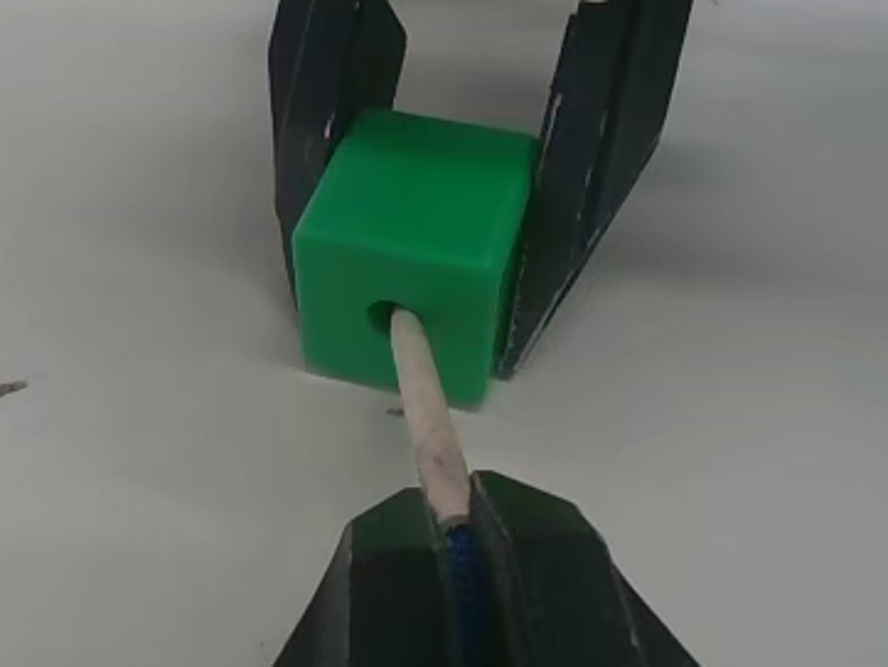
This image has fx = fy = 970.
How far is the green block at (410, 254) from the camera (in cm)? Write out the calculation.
Actual span ≈ 3.0 cm
Endpoints: (293, 232), (513, 274)
Apparent span = √((513 − 293)² + (274 − 232)²) = 224 px
Depth = focal length × actual span ÷ apparent span = 970 × 3.0 ÷ 224 = 13.0 cm
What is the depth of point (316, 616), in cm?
7.5
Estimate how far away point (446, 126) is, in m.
0.144
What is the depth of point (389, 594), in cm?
7.2
